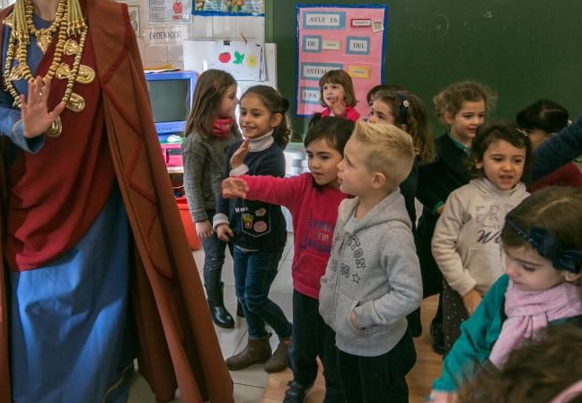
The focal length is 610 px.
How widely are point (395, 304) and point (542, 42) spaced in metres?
2.47

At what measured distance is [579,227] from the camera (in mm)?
1184

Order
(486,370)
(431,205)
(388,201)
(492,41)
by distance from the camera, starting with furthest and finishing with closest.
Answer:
(492,41), (431,205), (388,201), (486,370)

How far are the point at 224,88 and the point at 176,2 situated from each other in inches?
71.6

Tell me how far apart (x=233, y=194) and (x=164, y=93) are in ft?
6.24

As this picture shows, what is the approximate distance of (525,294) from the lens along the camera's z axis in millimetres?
1251

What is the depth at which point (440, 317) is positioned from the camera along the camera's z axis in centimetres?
283

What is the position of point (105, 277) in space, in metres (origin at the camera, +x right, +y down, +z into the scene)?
(-0.62, 0.25, 2.05)

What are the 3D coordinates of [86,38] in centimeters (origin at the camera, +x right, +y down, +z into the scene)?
(-64, -51, 186)

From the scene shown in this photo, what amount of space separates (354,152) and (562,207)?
1.96ft

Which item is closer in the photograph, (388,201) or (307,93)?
(388,201)

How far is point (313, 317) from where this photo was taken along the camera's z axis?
207 centimetres

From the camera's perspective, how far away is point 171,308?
213cm

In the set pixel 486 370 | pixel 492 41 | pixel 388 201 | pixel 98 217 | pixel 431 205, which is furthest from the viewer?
pixel 492 41

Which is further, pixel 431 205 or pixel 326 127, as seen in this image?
pixel 431 205

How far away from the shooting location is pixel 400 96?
2.63 m

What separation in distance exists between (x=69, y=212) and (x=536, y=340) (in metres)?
1.49

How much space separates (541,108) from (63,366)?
2.10 metres

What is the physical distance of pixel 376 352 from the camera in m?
1.71

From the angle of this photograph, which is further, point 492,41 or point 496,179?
point 492,41

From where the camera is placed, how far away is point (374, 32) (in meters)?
3.63

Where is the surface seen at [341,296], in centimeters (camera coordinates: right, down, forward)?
(14, 27, 173)

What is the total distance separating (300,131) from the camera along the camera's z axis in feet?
12.9
